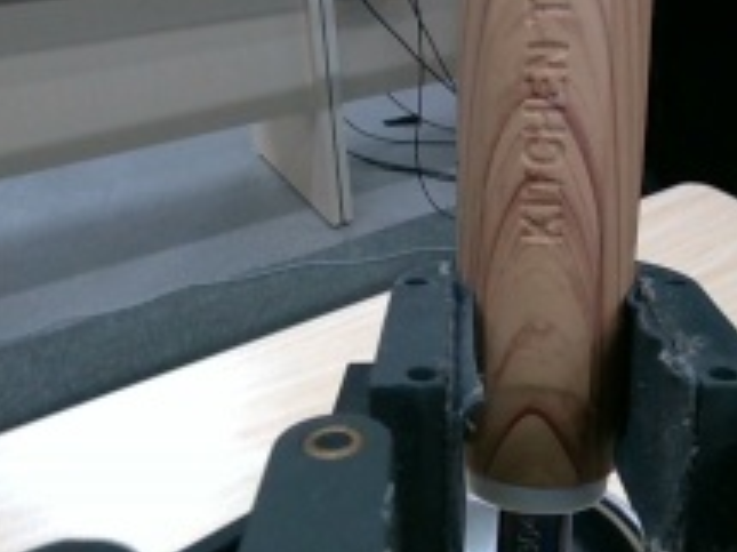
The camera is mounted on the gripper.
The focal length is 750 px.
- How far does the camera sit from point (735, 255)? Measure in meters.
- 0.604 meters
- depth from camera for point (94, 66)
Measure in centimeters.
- 155.3 centimeters
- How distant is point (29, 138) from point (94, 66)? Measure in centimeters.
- 18.9 centimeters
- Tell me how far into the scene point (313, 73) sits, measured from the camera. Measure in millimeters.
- 1772 millimeters
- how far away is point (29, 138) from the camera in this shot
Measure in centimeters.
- 156.1 centimeters
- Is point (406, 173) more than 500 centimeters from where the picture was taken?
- no
